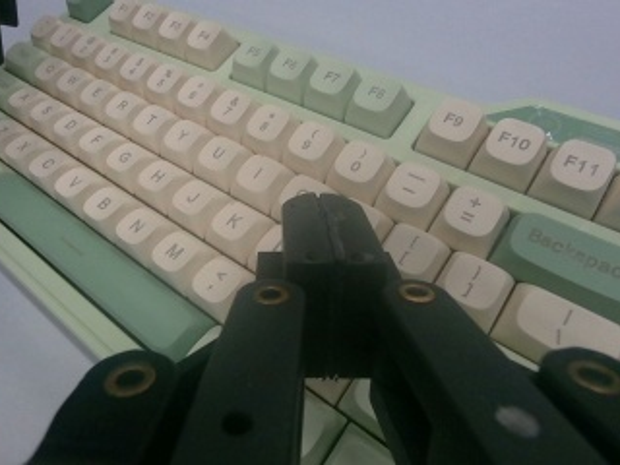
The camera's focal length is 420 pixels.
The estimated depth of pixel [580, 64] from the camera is 196 mm.
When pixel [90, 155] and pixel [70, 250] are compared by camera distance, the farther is pixel [90, 155].
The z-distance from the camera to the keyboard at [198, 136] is 154 mm.
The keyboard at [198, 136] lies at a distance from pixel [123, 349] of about 79 mm.
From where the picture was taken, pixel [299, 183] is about 137 mm away.
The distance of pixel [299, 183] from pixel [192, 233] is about 40 mm.
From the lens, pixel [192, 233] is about 141 mm away.
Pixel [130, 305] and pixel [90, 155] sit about 70 mm from each other.
